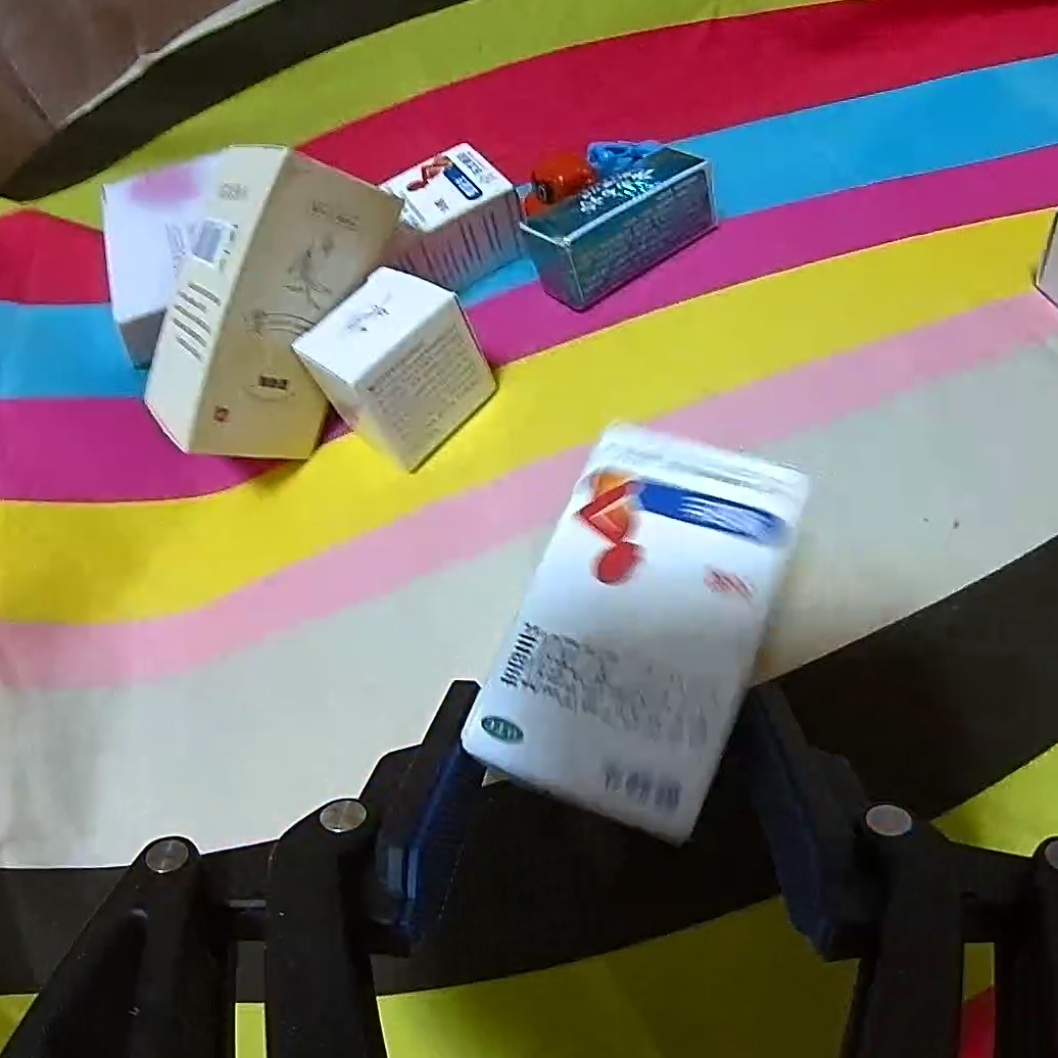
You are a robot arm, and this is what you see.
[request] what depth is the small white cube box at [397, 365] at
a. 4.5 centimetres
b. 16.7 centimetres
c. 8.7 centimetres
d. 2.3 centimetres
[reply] b
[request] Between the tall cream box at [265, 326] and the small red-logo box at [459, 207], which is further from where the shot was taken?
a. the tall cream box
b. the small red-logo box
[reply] b
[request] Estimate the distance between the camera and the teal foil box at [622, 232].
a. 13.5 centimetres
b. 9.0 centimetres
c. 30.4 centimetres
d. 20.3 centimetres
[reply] d
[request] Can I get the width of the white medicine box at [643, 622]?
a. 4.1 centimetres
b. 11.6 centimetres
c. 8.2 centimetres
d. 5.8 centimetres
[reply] a
